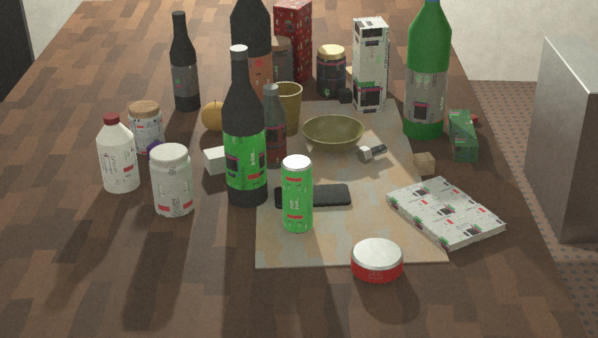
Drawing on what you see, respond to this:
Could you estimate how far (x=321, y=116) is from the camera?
1.611 metres

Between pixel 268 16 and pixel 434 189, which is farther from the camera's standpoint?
pixel 268 16

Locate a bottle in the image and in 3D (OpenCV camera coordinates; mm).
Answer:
[244,136], at (-96, -56, 1306)

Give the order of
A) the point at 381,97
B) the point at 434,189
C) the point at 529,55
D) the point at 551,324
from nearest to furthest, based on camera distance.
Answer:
the point at 551,324 → the point at 434,189 → the point at 381,97 → the point at 529,55

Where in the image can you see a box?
[462,136]

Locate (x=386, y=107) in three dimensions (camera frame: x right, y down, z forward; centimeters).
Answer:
(20.3, -14.4, 173.6)

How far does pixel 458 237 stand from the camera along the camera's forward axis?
4.156ft

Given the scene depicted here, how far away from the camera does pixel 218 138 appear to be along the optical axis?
162.5cm

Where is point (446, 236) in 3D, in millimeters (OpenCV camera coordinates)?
(252, 115, 1271)

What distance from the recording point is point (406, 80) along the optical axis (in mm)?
1562

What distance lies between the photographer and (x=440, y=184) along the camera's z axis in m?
1.415

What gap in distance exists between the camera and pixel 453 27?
12.544 feet

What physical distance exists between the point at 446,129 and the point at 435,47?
0.225 meters

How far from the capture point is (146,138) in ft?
5.043

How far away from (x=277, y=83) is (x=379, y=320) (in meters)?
0.667

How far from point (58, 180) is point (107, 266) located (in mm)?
321

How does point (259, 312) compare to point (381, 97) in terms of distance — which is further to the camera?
point (381, 97)

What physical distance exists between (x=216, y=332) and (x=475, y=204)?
0.538 m

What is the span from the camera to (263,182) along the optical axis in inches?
54.10
